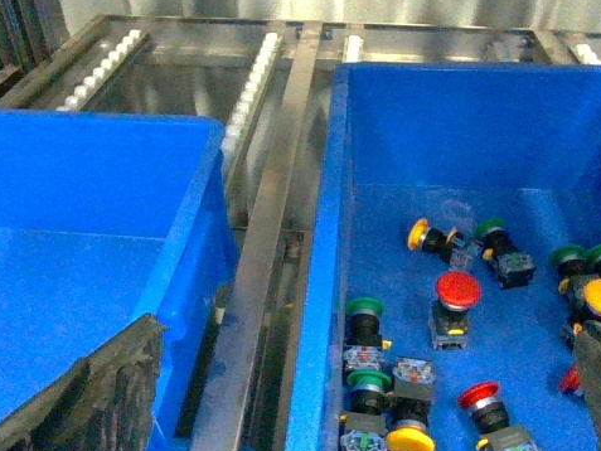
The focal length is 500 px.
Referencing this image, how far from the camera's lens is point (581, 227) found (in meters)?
0.604

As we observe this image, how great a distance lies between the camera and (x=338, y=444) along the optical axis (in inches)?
15.38

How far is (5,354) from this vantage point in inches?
19.42

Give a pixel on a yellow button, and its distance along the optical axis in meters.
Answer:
(422,236), 0.588 meters

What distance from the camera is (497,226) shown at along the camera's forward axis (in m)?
0.584

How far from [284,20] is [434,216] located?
564 mm

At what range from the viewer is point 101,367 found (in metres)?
0.082

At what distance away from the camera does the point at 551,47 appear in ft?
3.009

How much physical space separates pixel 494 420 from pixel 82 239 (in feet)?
1.577

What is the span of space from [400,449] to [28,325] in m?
0.383

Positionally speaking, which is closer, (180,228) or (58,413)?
(58,413)

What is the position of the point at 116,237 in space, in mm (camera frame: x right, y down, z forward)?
(-216, 14, 598)

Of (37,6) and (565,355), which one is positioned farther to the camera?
(37,6)

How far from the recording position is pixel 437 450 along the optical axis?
0.403m

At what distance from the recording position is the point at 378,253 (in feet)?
1.953

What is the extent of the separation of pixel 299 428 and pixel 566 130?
1.744 ft

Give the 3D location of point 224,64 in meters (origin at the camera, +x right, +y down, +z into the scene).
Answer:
(-0.147, -0.313, 0.981)

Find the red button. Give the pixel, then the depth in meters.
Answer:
(457, 289), 0.478 meters

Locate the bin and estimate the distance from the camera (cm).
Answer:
[326, 291], 33.9 cm

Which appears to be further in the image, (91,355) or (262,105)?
(262,105)
